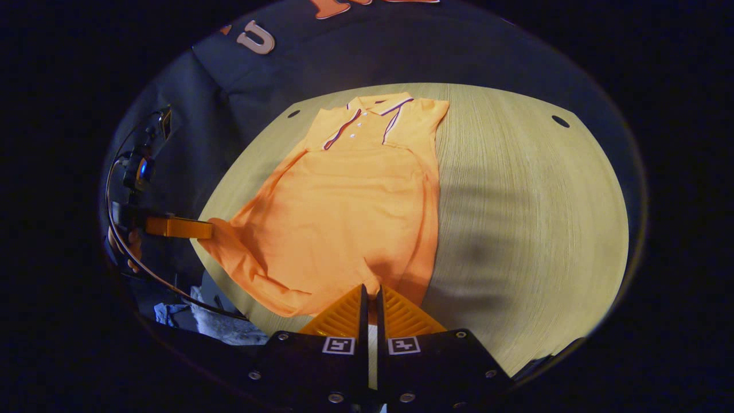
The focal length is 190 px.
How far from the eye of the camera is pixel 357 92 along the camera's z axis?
476 mm

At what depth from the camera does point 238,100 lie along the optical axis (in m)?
0.54

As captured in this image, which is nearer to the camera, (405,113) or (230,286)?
(230,286)

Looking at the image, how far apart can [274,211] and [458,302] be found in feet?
0.94

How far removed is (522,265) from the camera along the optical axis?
0.421 feet

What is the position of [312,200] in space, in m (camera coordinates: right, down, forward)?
(-0.080, -0.020, 0.257)

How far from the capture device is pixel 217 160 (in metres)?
0.71

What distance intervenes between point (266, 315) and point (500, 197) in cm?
35.0

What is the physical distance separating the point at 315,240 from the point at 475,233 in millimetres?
184

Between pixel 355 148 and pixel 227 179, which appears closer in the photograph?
pixel 355 148

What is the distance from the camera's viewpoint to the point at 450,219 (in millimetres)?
183

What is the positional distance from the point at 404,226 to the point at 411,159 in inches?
4.36

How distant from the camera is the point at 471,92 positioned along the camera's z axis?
31.6 cm

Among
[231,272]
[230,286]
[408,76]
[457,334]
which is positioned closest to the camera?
[457,334]

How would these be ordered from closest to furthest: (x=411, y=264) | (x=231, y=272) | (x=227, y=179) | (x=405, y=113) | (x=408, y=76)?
(x=411, y=264) → (x=231, y=272) → (x=405, y=113) → (x=408, y=76) → (x=227, y=179)

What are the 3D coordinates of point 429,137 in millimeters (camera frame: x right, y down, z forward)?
(93, -130, 250)

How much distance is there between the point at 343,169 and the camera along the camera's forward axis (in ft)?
0.89

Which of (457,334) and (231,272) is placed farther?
(231,272)

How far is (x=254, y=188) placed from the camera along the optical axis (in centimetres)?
34.6

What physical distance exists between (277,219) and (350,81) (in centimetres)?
56.1

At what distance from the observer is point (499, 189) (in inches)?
6.99

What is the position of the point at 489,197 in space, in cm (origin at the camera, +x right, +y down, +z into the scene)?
(13.8, -2.0, 17.9)

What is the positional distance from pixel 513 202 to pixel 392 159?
0.17 m
